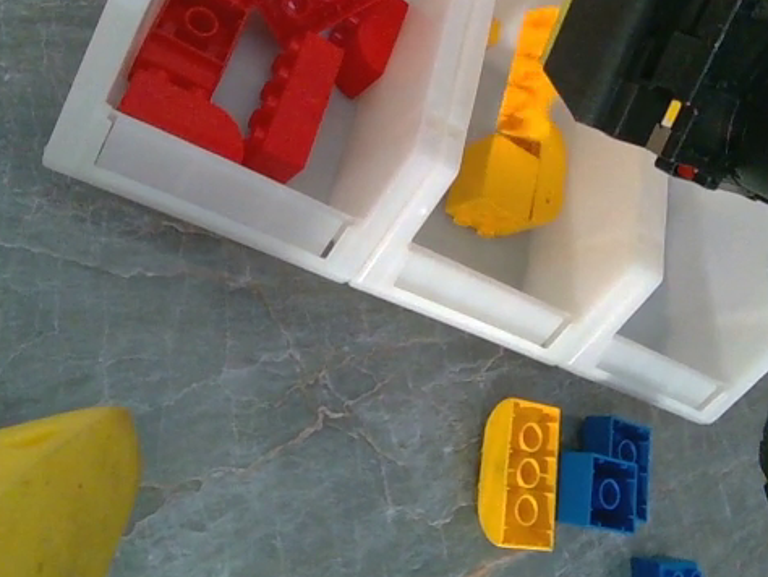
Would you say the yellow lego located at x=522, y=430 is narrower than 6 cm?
yes
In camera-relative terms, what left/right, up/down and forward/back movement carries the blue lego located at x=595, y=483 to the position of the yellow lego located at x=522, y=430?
left: 3.4 cm, then up: 2.4 cm, then forward: 0.4 cm
